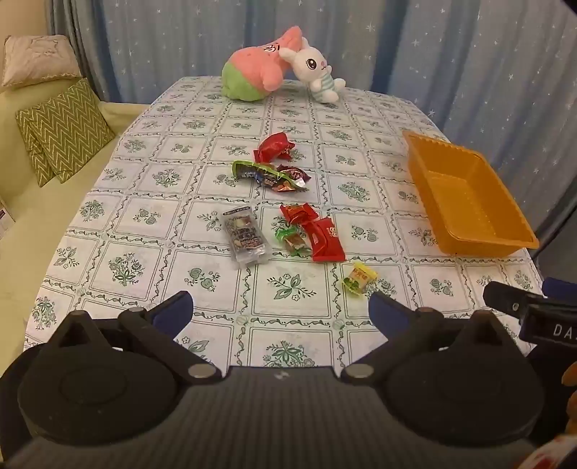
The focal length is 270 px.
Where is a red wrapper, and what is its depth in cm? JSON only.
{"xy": [275, 145], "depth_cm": 42.7}
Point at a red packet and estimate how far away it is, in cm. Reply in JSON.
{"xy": [327, 249], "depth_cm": 31.9}
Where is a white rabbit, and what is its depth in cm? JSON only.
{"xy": [309, 65], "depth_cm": 56.3}
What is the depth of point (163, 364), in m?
0.062
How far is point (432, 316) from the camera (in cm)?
8.5
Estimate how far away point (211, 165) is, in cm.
43.3
